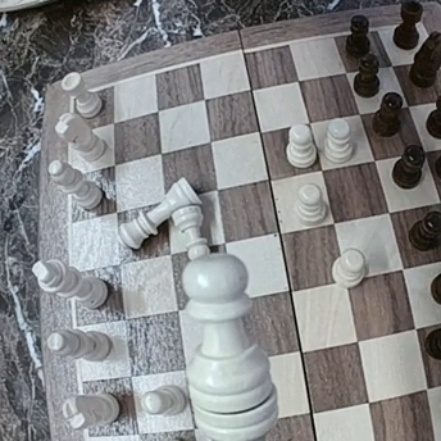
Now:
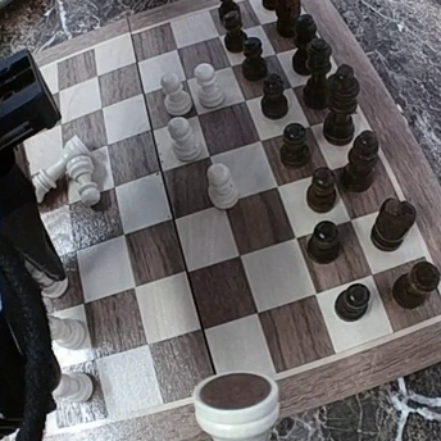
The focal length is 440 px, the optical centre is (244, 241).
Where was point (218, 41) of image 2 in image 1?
[345, 80]
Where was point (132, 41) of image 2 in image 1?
[245, 62]
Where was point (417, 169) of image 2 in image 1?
out of view
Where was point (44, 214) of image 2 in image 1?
[141, 261]
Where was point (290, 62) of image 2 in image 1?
[424, 120]
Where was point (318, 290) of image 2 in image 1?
[430, 385]
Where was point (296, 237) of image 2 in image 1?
[416, 328]
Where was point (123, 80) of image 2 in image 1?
[236, 110]
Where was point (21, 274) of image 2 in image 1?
moved
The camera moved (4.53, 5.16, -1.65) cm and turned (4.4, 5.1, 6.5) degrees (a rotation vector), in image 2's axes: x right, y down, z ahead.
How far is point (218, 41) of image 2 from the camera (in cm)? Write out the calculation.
In image 1: (345, 80)
Lens distortion: too large to triangulate
Depth by eye ≈ 27.4 cm
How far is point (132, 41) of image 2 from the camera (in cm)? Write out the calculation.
In image 1: (245, 62)
Lens distortion: too large to triangulate
Depth by eye ≈ 28.4 cm
